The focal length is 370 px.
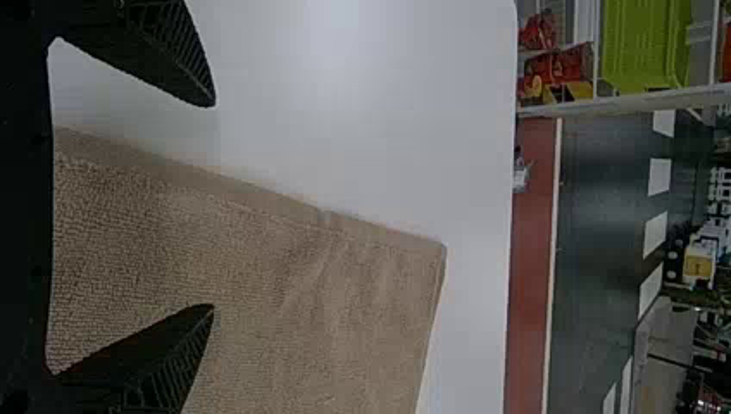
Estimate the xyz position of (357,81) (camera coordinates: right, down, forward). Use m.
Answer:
(-0.006, -0.096, 0.289)

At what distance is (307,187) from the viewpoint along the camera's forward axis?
0.871 ft

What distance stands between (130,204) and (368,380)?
230 mm

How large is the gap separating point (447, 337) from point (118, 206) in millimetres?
337

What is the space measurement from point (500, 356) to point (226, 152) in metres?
0.430

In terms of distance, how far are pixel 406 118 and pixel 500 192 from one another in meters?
0.186

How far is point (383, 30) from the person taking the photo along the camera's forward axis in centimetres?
30.4

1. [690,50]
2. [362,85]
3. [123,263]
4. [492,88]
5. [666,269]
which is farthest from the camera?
[666,269]

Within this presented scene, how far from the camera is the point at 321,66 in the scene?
0.265m

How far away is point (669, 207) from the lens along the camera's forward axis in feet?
22.197

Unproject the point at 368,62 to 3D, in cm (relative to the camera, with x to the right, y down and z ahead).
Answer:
(0.2, -11.3, 29.5)

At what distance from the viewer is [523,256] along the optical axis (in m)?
2.538

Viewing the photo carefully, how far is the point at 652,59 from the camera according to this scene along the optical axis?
107.4 centimetres

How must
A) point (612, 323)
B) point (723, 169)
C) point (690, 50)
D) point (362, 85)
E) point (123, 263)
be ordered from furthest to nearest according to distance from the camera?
1. point (723, 169)
2. point (612, 323)
3. point (690, 50)
4. point (362, 85)
5. point (123, 263)

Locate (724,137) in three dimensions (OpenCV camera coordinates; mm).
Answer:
(10027, -1905, 10333)

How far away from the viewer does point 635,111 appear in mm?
2200

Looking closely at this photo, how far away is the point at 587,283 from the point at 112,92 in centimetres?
419.5

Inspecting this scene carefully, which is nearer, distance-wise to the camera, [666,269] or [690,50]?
[690,50]

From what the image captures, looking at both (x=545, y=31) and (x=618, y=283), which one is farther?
(x=618, y=283)

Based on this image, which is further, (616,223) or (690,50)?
(616,223)

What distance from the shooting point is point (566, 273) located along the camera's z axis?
3.168m

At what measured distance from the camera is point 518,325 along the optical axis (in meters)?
2.556

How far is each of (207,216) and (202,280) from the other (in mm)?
36
